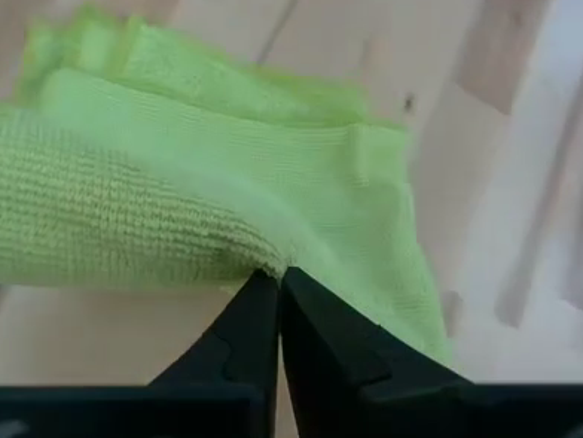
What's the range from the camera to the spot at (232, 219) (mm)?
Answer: 112
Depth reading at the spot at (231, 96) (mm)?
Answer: 208
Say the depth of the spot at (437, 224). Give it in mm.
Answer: 248
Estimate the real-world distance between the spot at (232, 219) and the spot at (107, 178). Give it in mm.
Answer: 31
